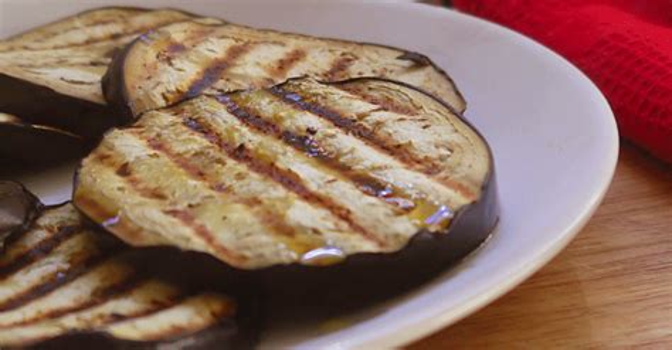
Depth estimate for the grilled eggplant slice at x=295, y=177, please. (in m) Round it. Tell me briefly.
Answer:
Around 0.31 m.
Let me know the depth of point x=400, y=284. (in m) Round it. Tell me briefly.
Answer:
Roughly 0.30 m from the viewpoint.
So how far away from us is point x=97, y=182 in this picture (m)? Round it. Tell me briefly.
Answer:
Its depth is about 0.32 m.
